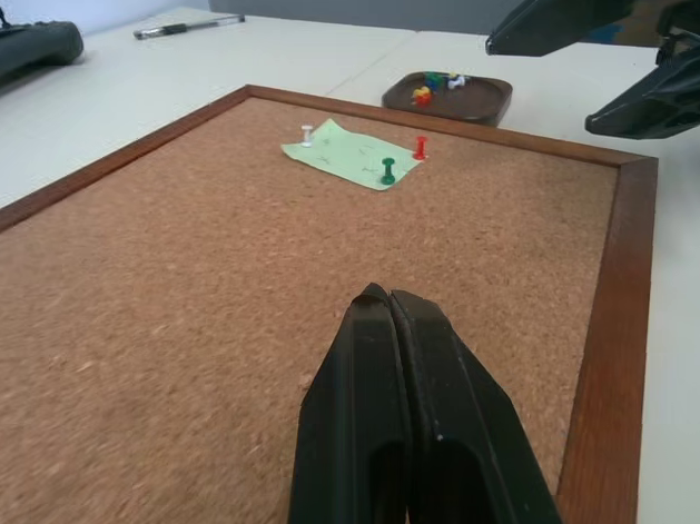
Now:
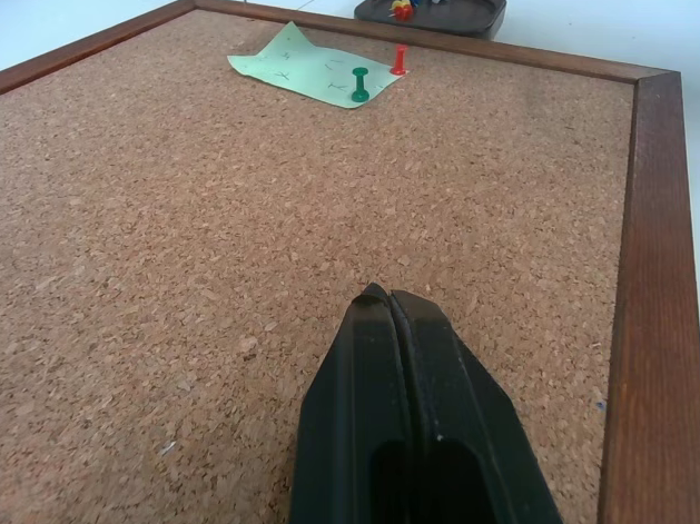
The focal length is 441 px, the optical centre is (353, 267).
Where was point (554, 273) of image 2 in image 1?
[537, 331]
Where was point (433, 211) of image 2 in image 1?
[444, 279]
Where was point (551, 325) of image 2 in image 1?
[531, 371]
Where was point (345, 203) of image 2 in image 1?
[376, 271]
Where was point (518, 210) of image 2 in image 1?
[512, 279]
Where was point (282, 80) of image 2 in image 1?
[324, 164]
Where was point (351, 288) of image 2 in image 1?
hidden
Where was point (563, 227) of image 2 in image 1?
[547, 294]
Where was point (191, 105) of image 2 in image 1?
[253, 186]
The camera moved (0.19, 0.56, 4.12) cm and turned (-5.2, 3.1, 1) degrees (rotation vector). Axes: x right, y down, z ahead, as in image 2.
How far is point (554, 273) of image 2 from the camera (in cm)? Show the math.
Match in image 1: (537, 331)
Lens distortion: small
With the camera's turn undone = (537, 331) rotated by (5.2, -3.1, -1) degrees = (509, 287)
Parallax in x = 509 - 554 = -45 px
Pixels from centre = 509 - 353 = 156 px
Depth = (focal length * move right - pixels from centre * move ahead) / parallax = (441 * 0.19 - 156 * 4.12) / (-45) = (83.79 - 642.72) / (-45) = -558.93 / (-45) = 12.4 cm
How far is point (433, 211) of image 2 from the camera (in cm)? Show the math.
Match in image 1: (444, 279)
Lens distortion: small
With the camera's turn undone = (444, 279) rotated by (5.2, -3.1, -1) degrees = (419, 238)
Parallax in y = 238 - 211 = 27 px
Pixels from centre = 238 - 267 = -29 px
Depth = (focal length * move down - pixels from centre * move ahead) / parallax = (441 * 0.56 - (-29) * 4.12) / 27 = (246.96 - (-119.48)) / 27 = 366.44 / 27 = 13.6 cm
